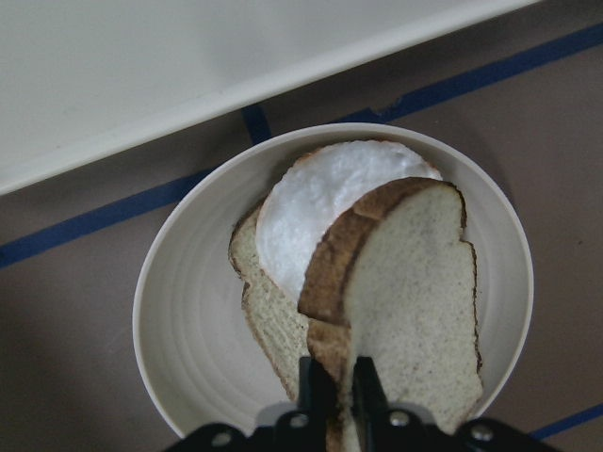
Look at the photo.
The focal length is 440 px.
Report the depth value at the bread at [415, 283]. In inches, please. 6.7 inches
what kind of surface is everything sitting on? A brownish-grey surface marked with strips of blue tape.
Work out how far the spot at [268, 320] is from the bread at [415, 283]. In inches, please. 3.1 inches
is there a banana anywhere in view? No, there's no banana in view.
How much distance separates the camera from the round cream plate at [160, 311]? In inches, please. 8.2 inches
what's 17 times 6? 102
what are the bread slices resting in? a round, pale dish
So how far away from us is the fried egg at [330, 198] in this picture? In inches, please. 7.6 inches
